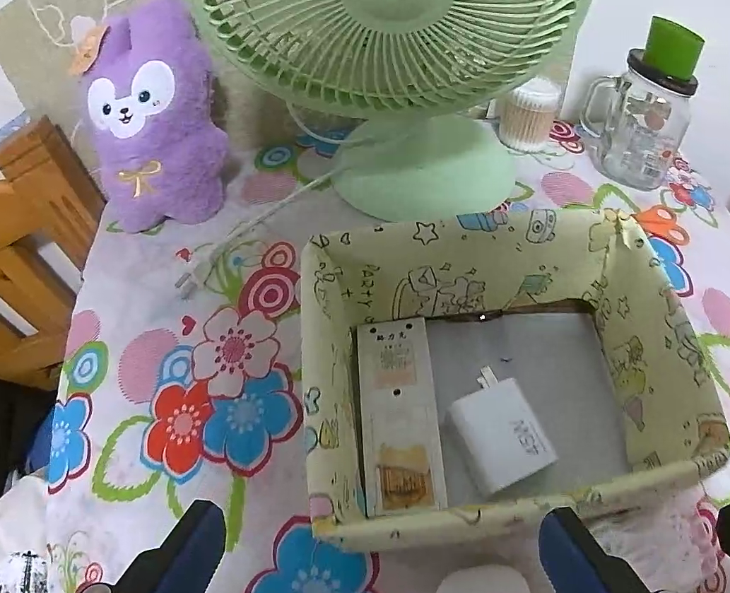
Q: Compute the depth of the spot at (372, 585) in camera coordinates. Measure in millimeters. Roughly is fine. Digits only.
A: 204
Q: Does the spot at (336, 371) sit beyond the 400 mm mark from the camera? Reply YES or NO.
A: NO
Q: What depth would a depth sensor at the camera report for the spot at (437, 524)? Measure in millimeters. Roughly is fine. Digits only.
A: 140
